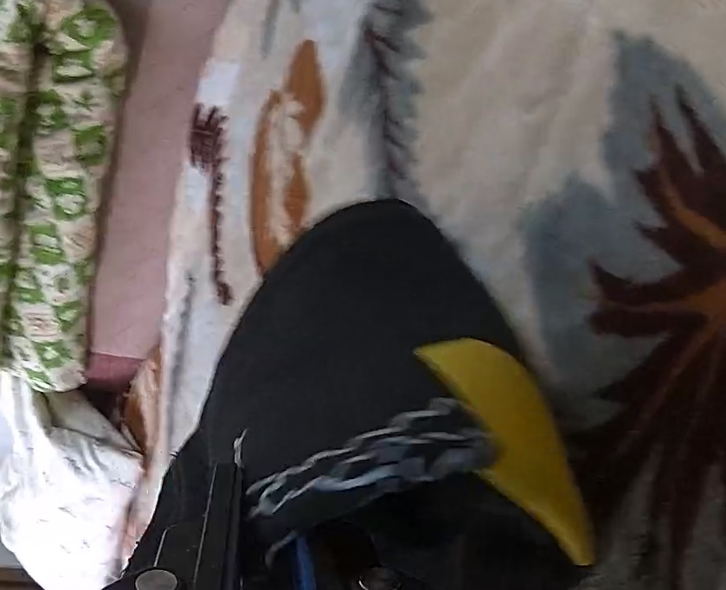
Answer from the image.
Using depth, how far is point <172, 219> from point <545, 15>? I'd say 463 mm.
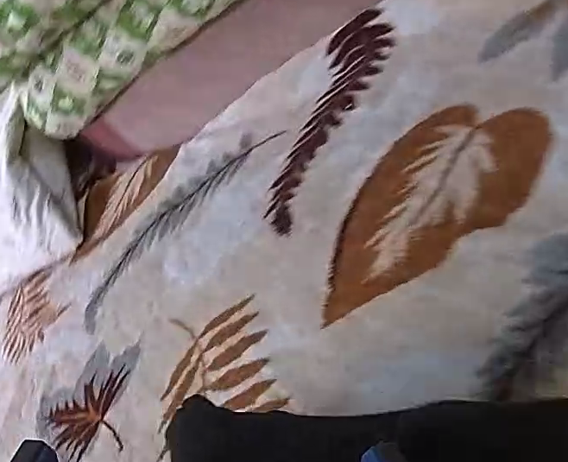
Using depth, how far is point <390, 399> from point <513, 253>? I'd say 92 mm.
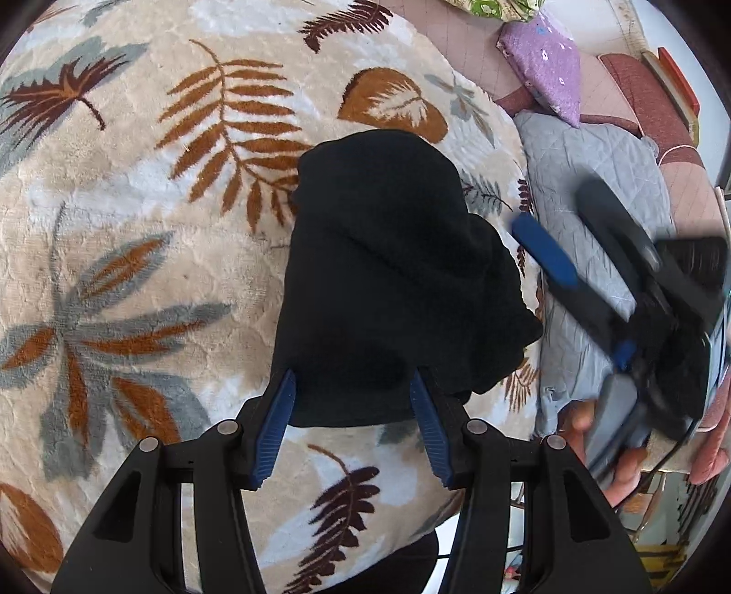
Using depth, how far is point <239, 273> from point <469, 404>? I'd say 242 mm.
